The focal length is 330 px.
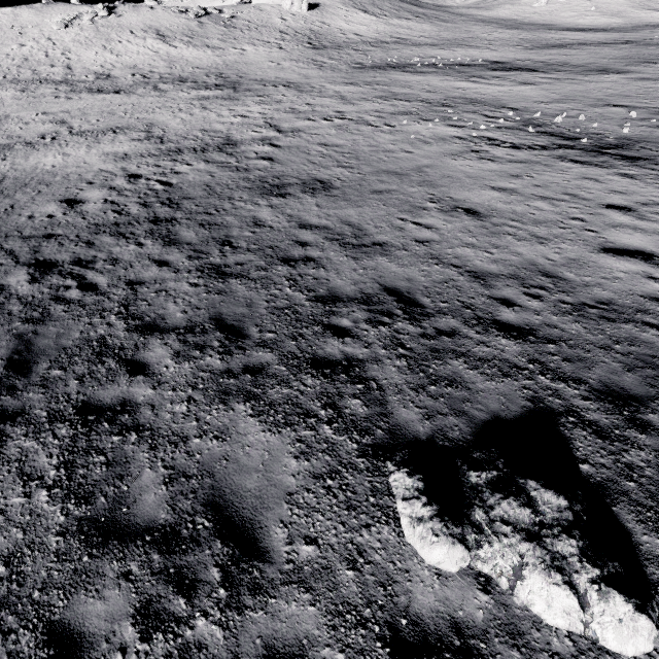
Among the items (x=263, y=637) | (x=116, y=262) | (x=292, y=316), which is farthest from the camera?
(x=116, y=262)

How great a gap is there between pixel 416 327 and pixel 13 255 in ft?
39.7

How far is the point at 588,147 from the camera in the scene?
1555cm

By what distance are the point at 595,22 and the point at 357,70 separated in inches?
2691

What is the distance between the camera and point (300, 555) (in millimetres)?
4070

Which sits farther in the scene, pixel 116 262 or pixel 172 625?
pixel 116 262

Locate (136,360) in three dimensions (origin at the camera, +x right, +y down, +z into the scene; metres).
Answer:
(-3.88, 0.63, 6.62)

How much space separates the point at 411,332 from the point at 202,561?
5343 mm

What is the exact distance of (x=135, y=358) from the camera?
6.66m

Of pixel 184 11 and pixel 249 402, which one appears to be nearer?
pixel 249 402

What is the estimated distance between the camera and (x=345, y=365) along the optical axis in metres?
6.44

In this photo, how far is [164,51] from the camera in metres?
38.7

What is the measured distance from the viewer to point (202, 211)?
12180 mm

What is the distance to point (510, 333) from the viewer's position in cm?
708

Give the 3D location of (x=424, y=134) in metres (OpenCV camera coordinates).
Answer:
(5.19, -10.63, 17.95)

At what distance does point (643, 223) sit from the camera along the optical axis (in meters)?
10.5

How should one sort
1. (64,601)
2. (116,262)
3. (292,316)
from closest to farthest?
(64,601) < (292,316) < (116,262)

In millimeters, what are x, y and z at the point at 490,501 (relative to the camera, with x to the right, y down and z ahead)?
(2113, 2261, 4320)

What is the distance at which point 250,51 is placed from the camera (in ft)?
131

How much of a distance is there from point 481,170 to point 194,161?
533 inches

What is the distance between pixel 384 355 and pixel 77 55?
52.8 metres

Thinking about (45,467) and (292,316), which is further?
(292,316)

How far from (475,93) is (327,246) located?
77.8 ft
